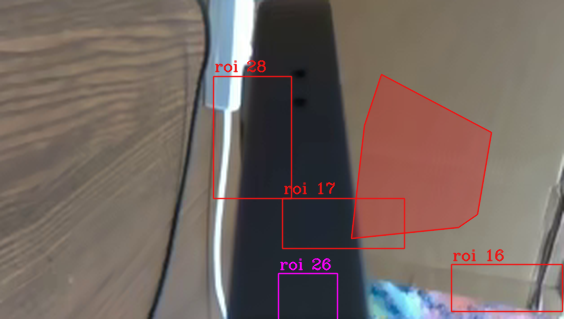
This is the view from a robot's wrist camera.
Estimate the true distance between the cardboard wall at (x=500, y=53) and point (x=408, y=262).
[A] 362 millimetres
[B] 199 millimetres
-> [A]
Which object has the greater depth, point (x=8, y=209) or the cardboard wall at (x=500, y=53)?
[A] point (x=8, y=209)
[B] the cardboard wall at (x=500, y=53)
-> [B]
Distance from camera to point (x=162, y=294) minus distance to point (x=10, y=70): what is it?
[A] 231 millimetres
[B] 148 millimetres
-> [A]
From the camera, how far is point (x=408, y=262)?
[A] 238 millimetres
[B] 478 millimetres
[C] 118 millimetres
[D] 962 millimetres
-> [D]
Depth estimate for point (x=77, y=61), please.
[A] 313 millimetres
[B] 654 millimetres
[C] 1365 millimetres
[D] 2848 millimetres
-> [A]
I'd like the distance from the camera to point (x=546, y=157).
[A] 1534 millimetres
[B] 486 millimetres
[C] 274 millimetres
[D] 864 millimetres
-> [D]
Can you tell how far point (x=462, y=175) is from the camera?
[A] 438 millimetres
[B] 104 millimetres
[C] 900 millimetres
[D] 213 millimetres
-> [C]
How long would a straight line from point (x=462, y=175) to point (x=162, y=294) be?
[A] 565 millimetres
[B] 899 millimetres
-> [A]
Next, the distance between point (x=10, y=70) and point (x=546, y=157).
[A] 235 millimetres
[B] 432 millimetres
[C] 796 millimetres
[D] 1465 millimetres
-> [C]
